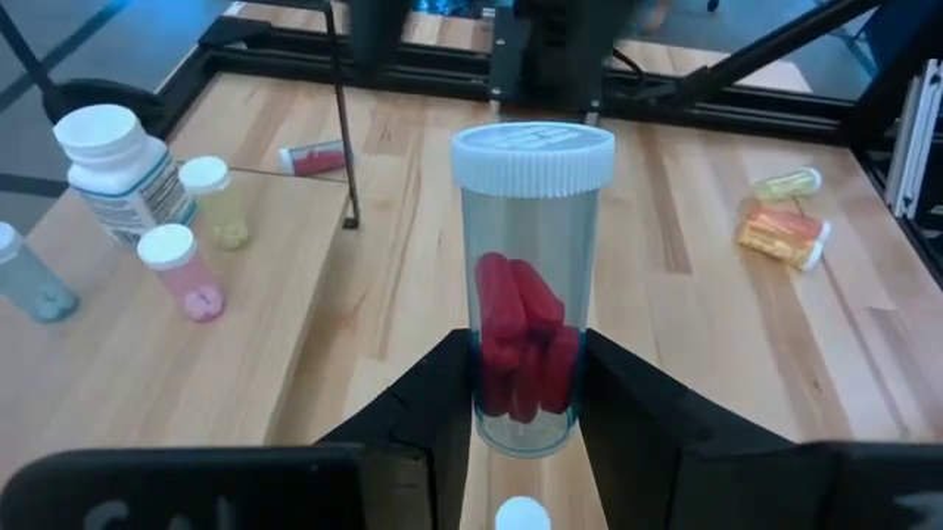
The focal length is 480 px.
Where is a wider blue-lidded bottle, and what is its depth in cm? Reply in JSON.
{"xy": [532, 167], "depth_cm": 7.0}
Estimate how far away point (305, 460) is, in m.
0.035
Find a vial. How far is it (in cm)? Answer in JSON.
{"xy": [204, 171], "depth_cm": 27.9}
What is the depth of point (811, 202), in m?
0.480
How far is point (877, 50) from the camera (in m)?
2.500
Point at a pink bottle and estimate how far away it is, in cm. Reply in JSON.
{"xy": [168, 249], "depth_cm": 24.3}
